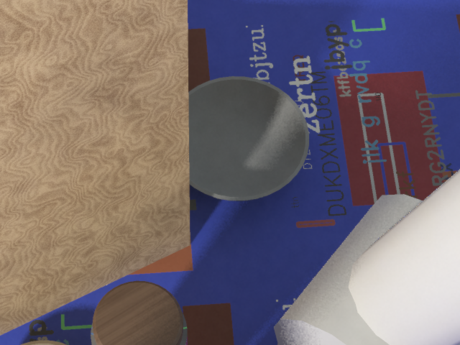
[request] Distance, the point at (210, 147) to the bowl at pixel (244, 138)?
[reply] Around 2.9 centimetres, point to point.
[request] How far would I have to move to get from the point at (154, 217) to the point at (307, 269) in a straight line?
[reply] Straight line: 14.2 centimetres.
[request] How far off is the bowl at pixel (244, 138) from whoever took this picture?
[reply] The depth is 101.3 centimetres.
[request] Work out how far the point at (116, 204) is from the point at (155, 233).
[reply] Around 7.9 centimetres, point to point.
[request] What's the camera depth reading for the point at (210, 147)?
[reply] That's 100.8 centimetres.
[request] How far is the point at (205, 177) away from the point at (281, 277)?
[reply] Around 10.5 centimetres.
